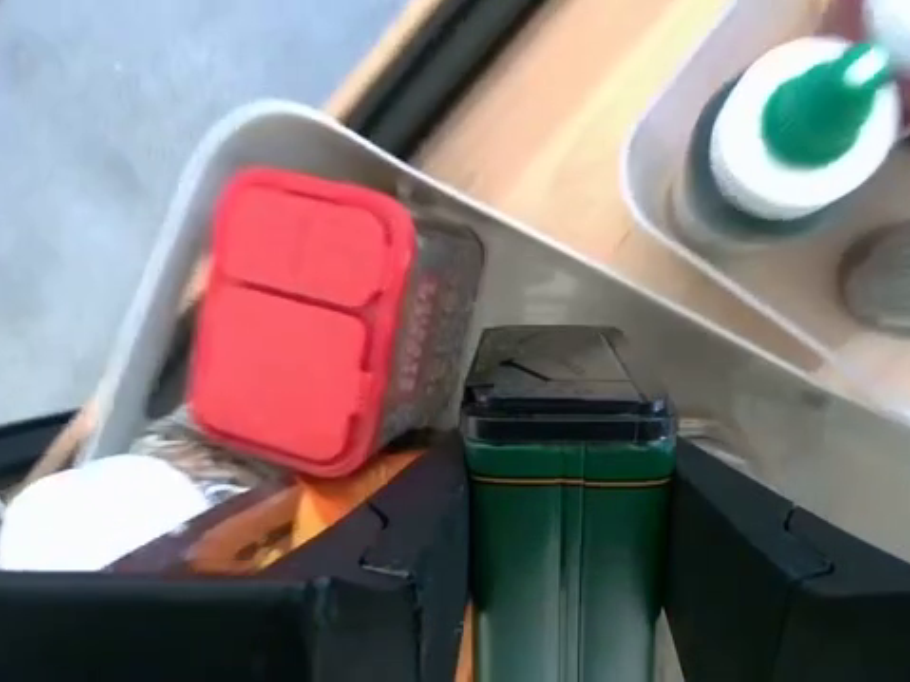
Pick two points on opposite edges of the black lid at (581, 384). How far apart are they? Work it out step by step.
Physical span ~ 2.8 cm
Edge pixels: (466, 384), (660, 384)
Span in the image = 660 - 466 = 194 px
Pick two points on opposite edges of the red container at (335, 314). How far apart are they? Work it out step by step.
Physical span ~ 6.4 cm
Edge pixels: (297, 469), (360, 187)
Span in the image = sqrt((360 - 297)**2 + (469 - 187)**2) = 289 px
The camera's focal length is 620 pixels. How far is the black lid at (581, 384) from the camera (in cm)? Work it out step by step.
Depth = focal length * physical span / span in the image = 620 * 2.8 / 194 = 8.9 cm
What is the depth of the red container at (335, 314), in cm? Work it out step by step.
Depth = focal length * physical span / span in the image = 620 * 6.4 / 289 = 13.7 cm
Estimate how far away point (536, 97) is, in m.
0.201
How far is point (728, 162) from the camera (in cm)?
11.0
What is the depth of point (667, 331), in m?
0.195
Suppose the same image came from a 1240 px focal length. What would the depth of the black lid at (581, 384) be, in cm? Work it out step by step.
Depth = focal length * physical span / span in the image = 1240 * 2.8 / 194 = 17.9 cm
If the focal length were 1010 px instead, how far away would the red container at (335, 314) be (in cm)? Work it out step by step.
Depth = focal length * physical span / span in the image = 1010 * 6.4 / 289 = 22.4 cm
